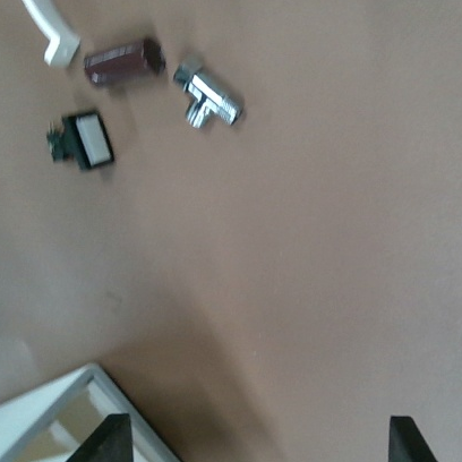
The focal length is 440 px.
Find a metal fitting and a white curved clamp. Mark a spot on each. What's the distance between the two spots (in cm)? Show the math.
Metal fitting: at (212, 99), depth ~ 34.9 cm
White curved clamp: at (61, 49), depth ~ 36.8 cm
Difference across the image ~ 14.0 cm
Depth difference = 36.8 - 34.9 = 1.9 cm
Straight-line distance = sqrt(difference across the image**2 + depth difference**2) = sqrt(14.0**2 + 1.9**2) = 14.1 cm
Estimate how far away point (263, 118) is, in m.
0.363
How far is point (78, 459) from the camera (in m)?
0.120
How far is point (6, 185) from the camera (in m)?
0.474
